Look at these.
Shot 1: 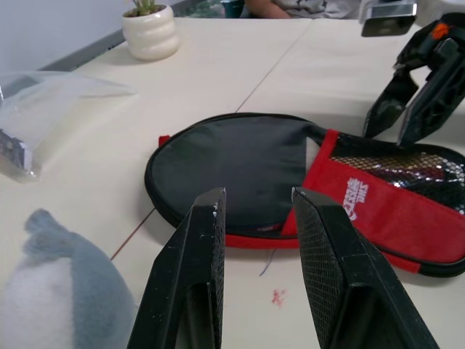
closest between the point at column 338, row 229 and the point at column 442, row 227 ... the point at column 338, row 229
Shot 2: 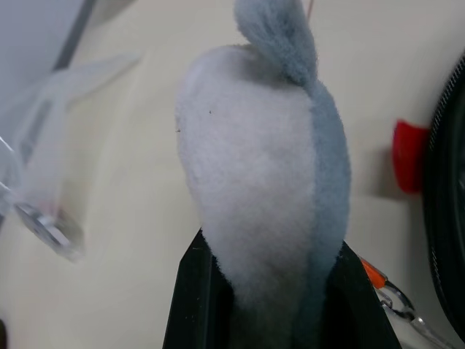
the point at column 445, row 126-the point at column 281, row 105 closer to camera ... the point at column 281, row 105
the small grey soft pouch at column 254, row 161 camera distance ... 5.9 centimetres
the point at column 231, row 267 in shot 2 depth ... 6.1 centimetres
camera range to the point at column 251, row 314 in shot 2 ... 6.2 centimetres
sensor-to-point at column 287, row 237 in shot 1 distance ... 20.4 centimetres
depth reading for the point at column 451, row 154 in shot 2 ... 9.3 centimetres
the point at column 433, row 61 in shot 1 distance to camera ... 21.6 centimetres
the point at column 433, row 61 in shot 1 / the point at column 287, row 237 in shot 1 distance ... 17.5 centimetres
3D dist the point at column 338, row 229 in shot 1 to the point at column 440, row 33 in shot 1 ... 22.7 centimetres
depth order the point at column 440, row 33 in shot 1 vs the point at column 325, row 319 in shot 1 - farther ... the point at column 440, row 33 in shot 1
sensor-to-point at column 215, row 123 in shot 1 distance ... 33.6 centimetres
